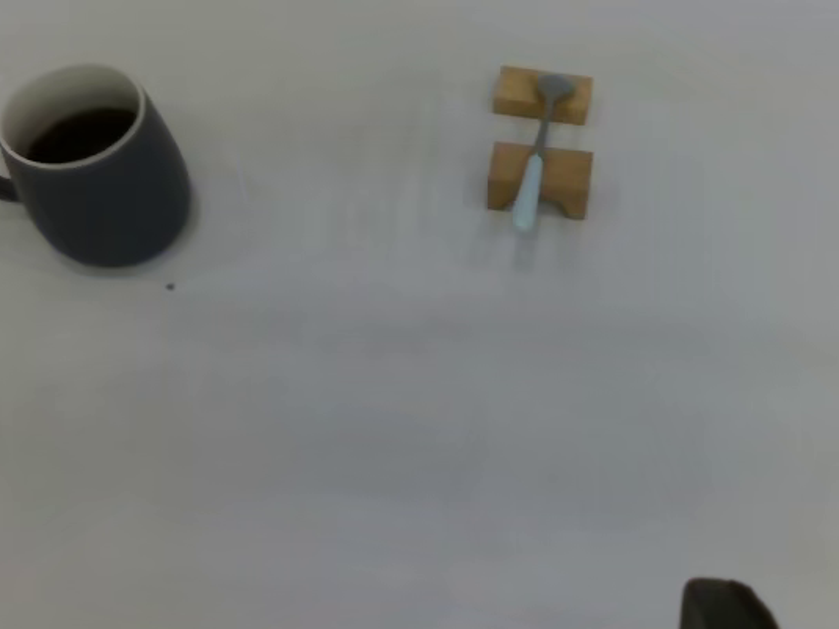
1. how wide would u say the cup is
9.0 cm
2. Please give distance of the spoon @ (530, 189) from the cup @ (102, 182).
23.9 cm
